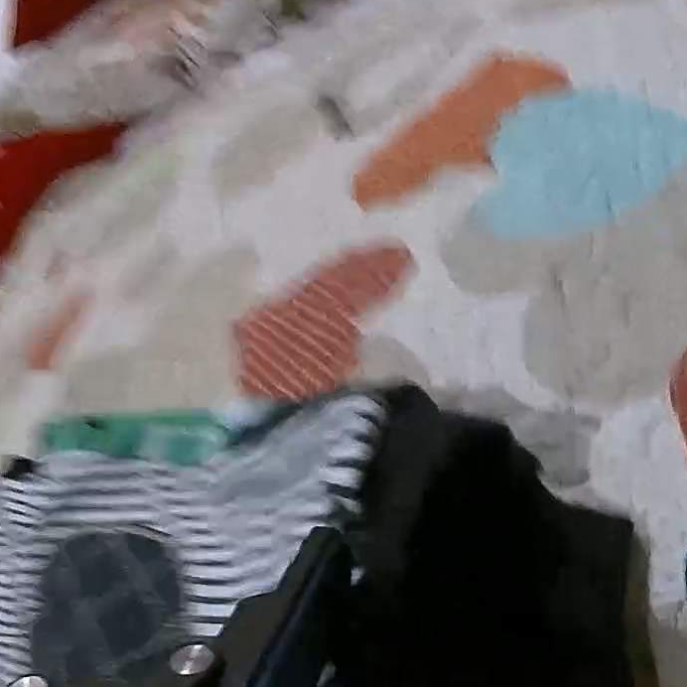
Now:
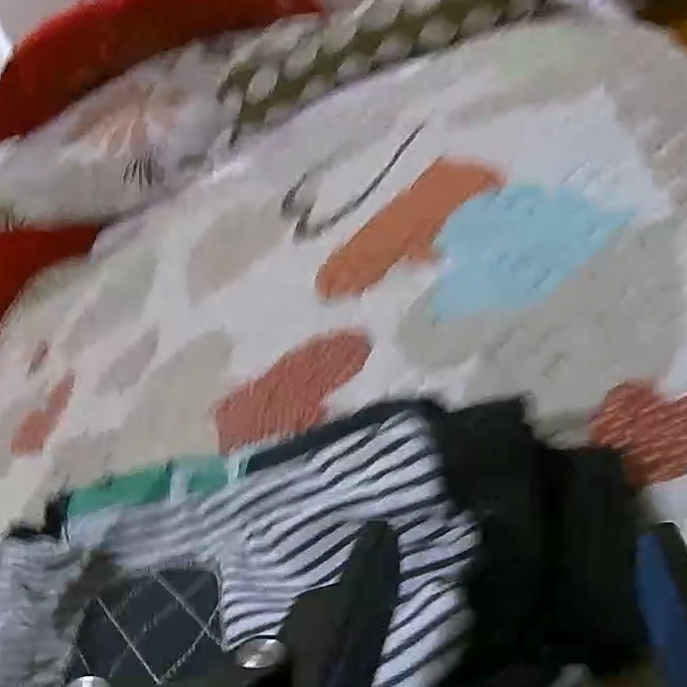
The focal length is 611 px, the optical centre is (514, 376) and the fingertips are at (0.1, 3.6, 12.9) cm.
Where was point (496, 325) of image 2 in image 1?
[561, 250]
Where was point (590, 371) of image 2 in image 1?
[672, 316]
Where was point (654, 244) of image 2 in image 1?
out of view
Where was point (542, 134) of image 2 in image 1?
[612, 35]
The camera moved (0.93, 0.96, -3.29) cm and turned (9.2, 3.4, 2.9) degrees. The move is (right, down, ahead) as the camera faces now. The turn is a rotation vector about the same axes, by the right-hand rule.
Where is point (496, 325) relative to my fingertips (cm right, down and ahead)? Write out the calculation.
In image 1: (561, 250)
Lens distortion: small
Corrected for the turn = (561, 250) rotated by (-9.2, -3.4, -2.9) degrees = (520, 349)
Parallax in x = 520 − 496 = 24 px
Pixels from centre = 520 − 514 = 6 px
Depth = (focal length × move right − pixels from centre × move ahead) ÷ parallax = (611 × 0.93 − 6 × (-3.29)) ÷ 24 = (568.23 − (-19.74)) ÷ 24 = 587.97 ÷ 24 = 24.5 cm
Right of the camera = (x − centre x) × depth ÷ focal length = (496 − 514) × 24.5 ÷ 611 = -0.7 cm
Down from the camera = (y − centre y) × depth ÷ focal length = (325 − 376) × 24.5 ÷ 611 = -2.0 cm
From the fingertips = (right, down, depth) − fingertips = (-0.7, -2.0, 24.5) − (0.1, 3.6, 12.9) = (-0.8, -5.6, 11.6) cm
Is that point where the fingertips would close? no
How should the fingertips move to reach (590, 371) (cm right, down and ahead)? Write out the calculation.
In image 1: (672, 316)
Lens distortion: too large to triangulate
Depth ≈ 20.9 cm
Right of the camera = (x − centre x) × depth ÷ focal length = (590 − 514) × 20.9 ÷ 611 = 2.6 cm
Down from the camera = (y − centre y) × depth ÷ focal length = (371 − 376) × 20.9 ÷ 611 = -0.2 cm
From the fingertips = (right, down, depth) − fingertips = (2.6, -0.2, 20.9) − (0.1, 3.6, 12.9) = (2.5, -3.8, 8.0) cm
Is that point where the fingertips would close? no
